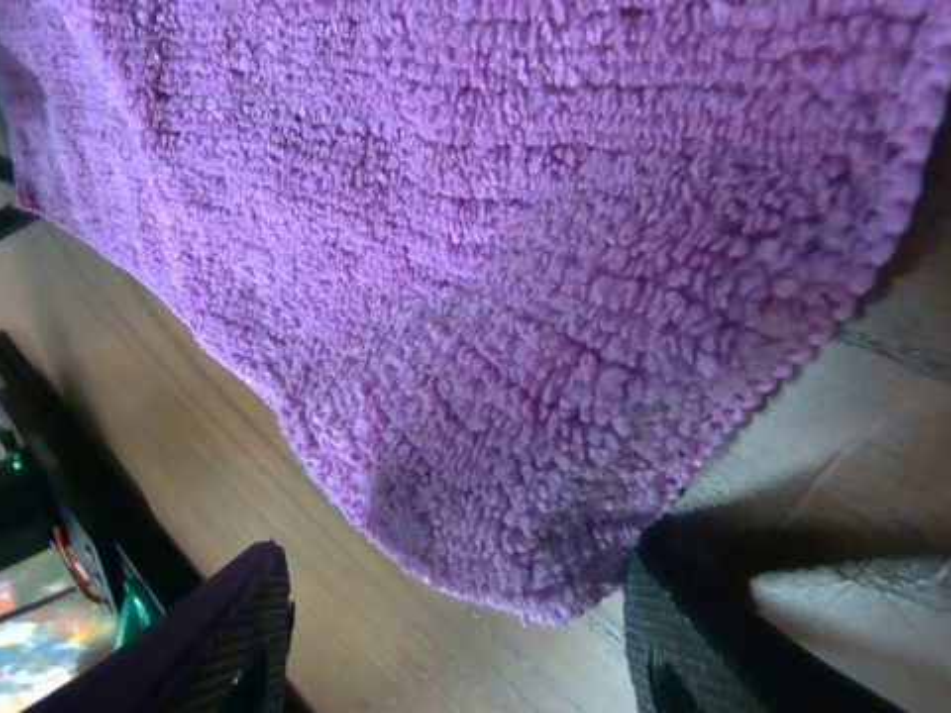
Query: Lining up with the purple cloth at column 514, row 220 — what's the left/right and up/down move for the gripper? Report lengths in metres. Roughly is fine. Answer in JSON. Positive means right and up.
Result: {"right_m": 0.01, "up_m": 0.05}
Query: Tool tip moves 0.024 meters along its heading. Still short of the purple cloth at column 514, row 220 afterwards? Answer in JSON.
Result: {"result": false}
